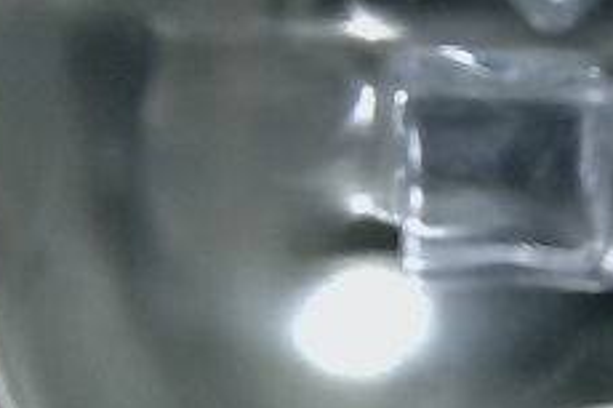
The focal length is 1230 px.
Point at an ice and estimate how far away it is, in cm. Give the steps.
Position in the image: (515, 137)
Edge pixels: (507, 280), (514, 50)
Apparent size = √((514 - 507)² + (280 - 50)²) = 230 px
Actual size ≈ 2.4 cm
Distance = focal length · actual size / apparent size = 1230 · 2.4 / 230 = 12.8 cm
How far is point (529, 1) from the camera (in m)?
0.129
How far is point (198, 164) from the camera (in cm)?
12.7
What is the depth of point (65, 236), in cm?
11.9
